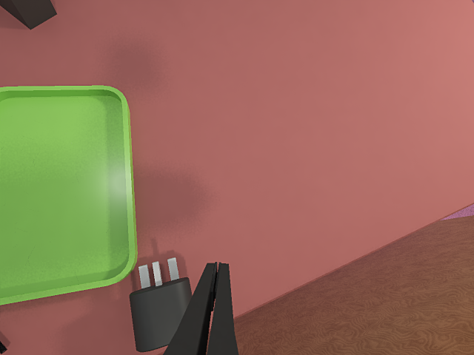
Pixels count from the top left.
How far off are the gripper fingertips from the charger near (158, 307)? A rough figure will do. 7cm.
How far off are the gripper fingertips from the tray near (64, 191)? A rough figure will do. 16cm.
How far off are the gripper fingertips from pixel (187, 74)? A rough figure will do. 22cm.
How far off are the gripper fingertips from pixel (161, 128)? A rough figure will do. 16cm.
